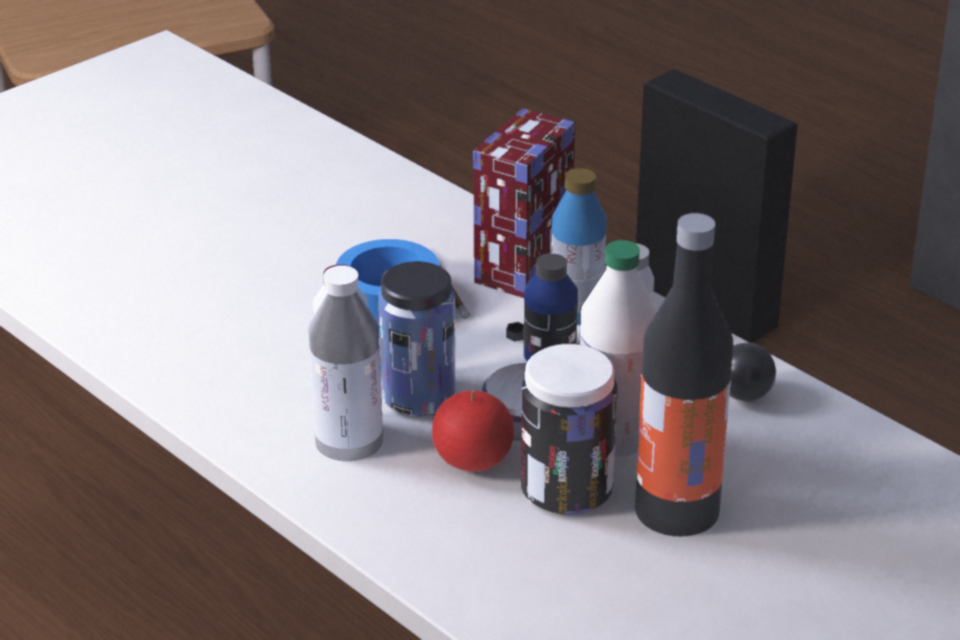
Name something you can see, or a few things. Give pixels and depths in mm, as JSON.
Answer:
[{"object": "bottle", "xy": [345, 371], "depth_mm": 1815}]

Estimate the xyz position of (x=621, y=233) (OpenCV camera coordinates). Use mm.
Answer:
(257, -157, 3675)

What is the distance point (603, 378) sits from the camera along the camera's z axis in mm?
1750

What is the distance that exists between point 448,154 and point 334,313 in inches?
84.40

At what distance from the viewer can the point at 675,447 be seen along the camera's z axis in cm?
172.8

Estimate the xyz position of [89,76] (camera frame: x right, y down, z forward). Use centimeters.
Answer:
(-48.5, -30.2, 251.1)

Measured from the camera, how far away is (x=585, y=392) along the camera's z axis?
5.687 ft

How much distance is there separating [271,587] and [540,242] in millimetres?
990

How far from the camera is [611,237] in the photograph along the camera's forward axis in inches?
144.26

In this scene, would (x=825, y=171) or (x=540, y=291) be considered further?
(x=825, y=171)

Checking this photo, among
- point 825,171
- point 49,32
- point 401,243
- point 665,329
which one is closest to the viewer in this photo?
point 665,329

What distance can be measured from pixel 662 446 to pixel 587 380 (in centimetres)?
8.6

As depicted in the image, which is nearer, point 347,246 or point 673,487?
point 673,487

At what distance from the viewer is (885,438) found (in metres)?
1.90

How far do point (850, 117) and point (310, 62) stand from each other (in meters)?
1.12

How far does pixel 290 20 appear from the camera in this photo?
4.41 m

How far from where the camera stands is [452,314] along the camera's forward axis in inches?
74.21

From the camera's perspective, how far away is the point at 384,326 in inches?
74.14
